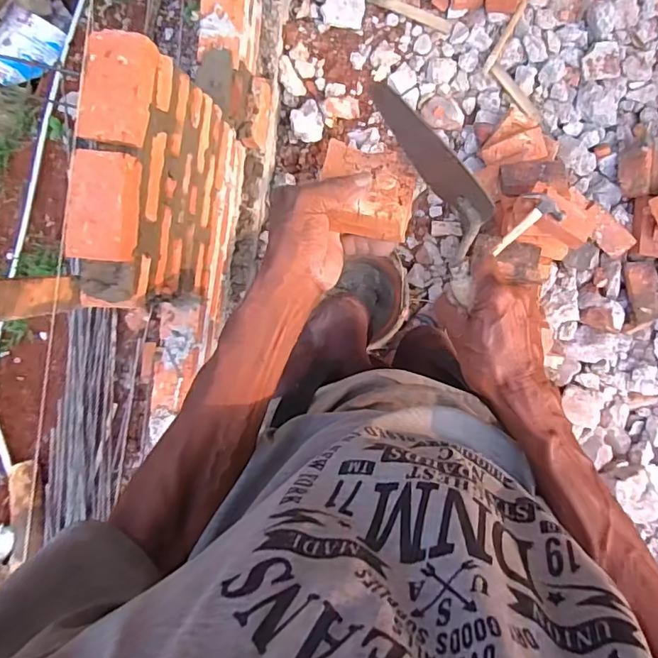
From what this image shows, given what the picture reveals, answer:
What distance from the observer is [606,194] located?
1166 millimetres

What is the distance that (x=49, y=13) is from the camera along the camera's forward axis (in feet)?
7.107

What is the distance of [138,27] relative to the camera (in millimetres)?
1895

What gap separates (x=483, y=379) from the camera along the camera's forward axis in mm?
385

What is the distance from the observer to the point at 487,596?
0.714 ft

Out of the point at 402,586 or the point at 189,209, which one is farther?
the point at 189,209

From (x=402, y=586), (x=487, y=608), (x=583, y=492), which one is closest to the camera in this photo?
(x=487, y=608)

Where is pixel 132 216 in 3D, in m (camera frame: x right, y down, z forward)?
(-0.279, -0.173, 0.765)

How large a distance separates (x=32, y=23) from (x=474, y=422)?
258.1 centimetres

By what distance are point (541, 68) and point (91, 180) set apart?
3.543 feet

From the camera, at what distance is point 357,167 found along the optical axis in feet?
1.363

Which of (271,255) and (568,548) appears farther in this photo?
(271,255)

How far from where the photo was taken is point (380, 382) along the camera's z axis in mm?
537

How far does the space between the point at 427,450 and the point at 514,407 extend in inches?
3.30

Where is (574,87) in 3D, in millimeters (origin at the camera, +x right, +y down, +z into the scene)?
(652, -643, 1141)

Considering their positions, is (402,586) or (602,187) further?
(602,187)

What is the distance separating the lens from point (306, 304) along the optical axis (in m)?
0.412

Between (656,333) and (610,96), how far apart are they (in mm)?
655

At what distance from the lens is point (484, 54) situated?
1.167 m

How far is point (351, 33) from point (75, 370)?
1.417 meters

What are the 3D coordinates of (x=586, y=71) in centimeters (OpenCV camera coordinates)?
(68.2, -68.4, 112.6)

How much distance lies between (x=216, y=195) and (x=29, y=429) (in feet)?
4.258

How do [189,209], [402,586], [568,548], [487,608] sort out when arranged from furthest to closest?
[189,209], [568,548], [402,586], [487,608]
